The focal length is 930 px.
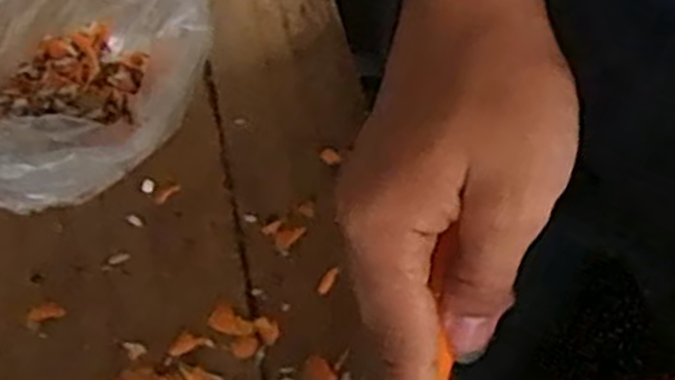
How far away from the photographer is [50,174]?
0.43 m

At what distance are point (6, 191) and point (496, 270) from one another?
25.0cm

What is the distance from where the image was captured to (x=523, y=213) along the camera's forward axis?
11.26 inches

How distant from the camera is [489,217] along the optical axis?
0.956 feet

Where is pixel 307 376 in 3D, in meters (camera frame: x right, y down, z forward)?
(-0.014, 0.082, 0.419)

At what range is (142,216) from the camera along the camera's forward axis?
48.2 centimetres

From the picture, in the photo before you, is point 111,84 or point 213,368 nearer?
point 213,368

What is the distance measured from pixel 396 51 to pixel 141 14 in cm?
24.3

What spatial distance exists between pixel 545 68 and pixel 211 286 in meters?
0.22

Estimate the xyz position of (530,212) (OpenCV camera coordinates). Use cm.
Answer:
(5.9, 0.6, 28.7)

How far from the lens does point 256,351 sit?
0.43 meters

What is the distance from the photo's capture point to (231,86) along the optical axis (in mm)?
525

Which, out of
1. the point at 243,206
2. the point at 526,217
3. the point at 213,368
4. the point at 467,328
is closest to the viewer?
the point at 526,217

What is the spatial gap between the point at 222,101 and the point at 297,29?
6.8 centimetres

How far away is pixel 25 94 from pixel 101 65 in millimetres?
45

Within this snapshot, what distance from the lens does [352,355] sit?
42.0 cm

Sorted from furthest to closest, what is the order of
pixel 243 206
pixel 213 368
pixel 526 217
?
pixel 243 206
pixel 213 368
pixel 526 217

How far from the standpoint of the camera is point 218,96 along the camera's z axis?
0.52 metres

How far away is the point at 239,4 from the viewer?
22.13 inches

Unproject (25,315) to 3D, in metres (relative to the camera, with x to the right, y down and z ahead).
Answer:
(-0.149, 0.059, 0.448)

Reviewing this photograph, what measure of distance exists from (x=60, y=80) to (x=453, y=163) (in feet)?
0.99
